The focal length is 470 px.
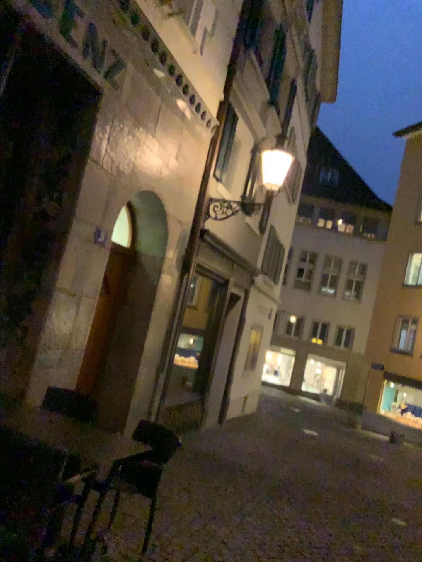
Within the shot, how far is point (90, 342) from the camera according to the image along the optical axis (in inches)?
191

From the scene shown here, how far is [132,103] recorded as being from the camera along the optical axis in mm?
4824

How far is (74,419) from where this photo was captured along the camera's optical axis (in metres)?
3.68

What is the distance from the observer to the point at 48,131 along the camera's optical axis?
14.4 ft

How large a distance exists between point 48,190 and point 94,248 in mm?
701

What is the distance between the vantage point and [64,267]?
4.24 metres

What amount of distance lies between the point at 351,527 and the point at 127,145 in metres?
4.34

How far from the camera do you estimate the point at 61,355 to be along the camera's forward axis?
4449 millimetres

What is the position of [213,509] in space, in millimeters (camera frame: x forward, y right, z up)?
(4305, 27, -2150)

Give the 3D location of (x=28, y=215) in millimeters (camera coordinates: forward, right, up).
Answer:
(4285, -1657, 546)

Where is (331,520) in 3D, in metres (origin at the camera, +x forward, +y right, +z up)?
(4.48, 1.16, -2.34)

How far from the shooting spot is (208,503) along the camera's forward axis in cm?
449

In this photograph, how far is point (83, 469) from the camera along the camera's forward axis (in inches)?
111

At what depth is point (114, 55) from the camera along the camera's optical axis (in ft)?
14.5
